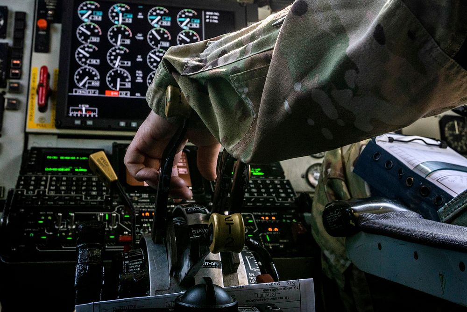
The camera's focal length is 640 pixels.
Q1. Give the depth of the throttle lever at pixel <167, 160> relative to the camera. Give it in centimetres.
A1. Approx. 82.2 cm.

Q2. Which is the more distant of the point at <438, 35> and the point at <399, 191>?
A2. The point at <399, 191>.

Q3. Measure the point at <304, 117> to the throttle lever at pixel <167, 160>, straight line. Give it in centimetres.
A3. Approx. 24.5 cm.

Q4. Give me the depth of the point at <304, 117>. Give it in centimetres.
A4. Approx. 63.6 cm.

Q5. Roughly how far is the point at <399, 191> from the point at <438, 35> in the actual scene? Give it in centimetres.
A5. Approx. 64.5 cm.

